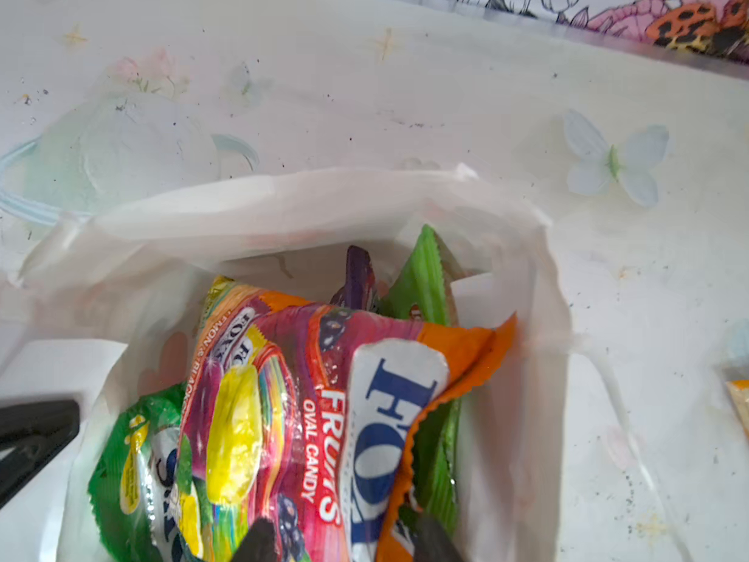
Input: Toward which side of the picture must the green packet located at <134, 475> be pushed to come into line with the gripper?
Output: right
Input: Which horizontal direction does the green packet located at <134, 475> take toward the red-yellow packet located at <316, 384> in this image, right or left?
Output: right
Input: On screen, must the green packet located at <134, 475> move down or up to reach the red-yellow packet located at <316, 384>?
Output: up
